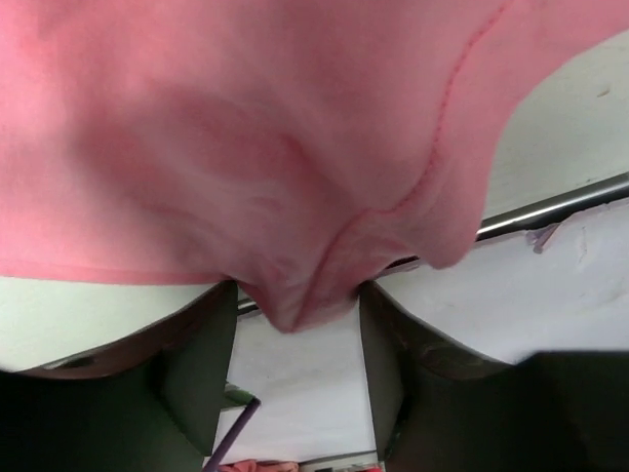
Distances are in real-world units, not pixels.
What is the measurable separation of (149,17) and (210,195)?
45mm

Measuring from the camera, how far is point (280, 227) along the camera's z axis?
0.116 m

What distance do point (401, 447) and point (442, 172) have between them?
0.061 metres

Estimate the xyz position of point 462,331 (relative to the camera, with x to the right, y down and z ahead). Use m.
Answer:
(0.074, 0.048, 0.201)

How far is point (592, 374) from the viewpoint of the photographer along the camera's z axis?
0.110 ft

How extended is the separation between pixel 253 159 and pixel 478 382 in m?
0.072

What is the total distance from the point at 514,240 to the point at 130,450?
126 millimetres

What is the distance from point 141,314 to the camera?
0.516ft

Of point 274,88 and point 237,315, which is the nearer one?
point 274,88

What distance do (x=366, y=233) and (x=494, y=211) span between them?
0.147ft

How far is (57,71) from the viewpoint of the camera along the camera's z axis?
74 millimetres

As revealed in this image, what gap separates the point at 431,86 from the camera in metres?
0.085

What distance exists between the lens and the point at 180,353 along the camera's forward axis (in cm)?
8.3

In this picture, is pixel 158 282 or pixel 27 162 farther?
pixel 158 282

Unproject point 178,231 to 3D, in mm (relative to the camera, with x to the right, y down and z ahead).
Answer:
(-40, -1, 116)

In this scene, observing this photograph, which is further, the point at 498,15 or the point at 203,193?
the point at 203,193

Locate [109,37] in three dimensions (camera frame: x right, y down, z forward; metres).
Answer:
(-0.036, -0.035, 0.070)

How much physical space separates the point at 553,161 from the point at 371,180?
0.182ft

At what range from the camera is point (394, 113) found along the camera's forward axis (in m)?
0.087

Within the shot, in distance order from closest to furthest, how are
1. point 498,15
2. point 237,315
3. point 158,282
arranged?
point 498,15, point 158,282, point 237,315

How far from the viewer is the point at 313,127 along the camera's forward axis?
9.0 centimetres

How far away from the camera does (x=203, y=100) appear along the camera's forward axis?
83 mm

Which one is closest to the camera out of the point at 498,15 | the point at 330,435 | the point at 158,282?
the point at 498,15
